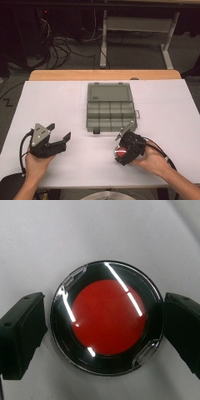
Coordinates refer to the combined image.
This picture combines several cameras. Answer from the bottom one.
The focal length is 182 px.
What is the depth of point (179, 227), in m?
0.11
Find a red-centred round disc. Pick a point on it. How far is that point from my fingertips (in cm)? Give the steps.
Where the fingertips would meet: at (103, 310), depth ≈ 11.2 cm
Red-centred round disc: at (106, 317), depth ≈ 9.7 cm
Ahead = object depth - fingertip depth = 9.7 - 11.2 = -1.5 cm
Right of the fingertips ≈ 0.1 cm
Down from the fingertips ≈ 0.3 cm
Total distance = √(ahead² + right² + down²) = √((-1.5)² + 0.1² + 0.3²) = 1.5 cm
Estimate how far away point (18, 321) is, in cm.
6.5
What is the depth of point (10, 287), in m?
0.11
